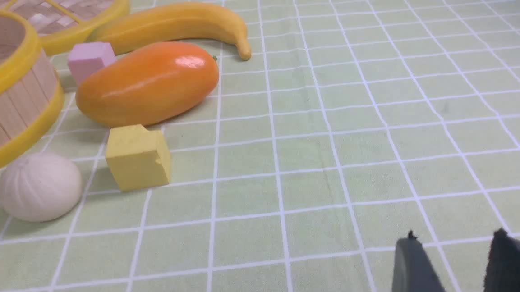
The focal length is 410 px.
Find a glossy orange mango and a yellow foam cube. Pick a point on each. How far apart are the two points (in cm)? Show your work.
Glossy orange mango: at (146, 83), depth ≈ 34.3 cm
Yellow foam cube: at (138, 157), depth ≈ 29.1 cm
Offset across the image ≈ 6.5 cm
Depth offset = 34.3 - 29.1 = 5.2 cm
Straight-line distance = √(offset across the image² + depth offset²) = √(6.5² + 5.2²) = 8.3 cm
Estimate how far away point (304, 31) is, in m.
0.49
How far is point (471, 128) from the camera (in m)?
0.34
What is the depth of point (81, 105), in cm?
34.9
